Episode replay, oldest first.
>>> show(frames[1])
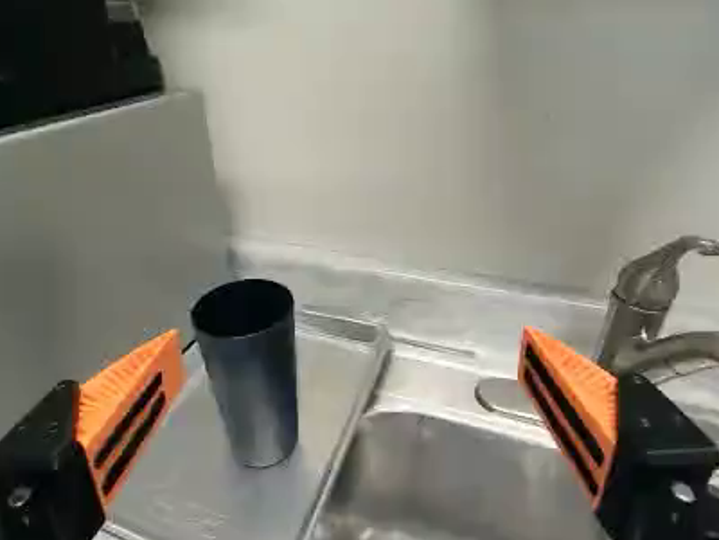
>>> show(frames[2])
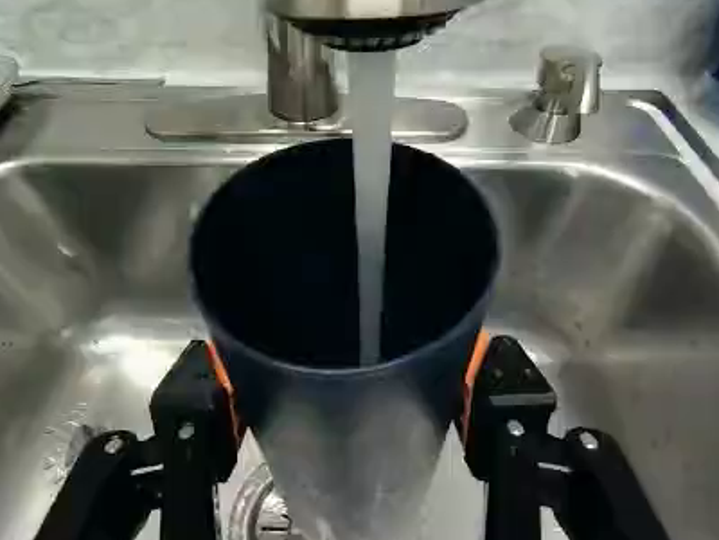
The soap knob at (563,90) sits 31 cm from the camera.
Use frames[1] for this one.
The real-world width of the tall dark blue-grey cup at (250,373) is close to 7 cm.
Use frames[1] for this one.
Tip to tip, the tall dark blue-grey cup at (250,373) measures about 18 cm.
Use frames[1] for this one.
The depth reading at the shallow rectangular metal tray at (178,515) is 37 cm.
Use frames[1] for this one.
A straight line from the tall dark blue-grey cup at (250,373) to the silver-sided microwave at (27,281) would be 18 cm long.
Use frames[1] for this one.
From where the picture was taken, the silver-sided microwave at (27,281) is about 31 cm away.
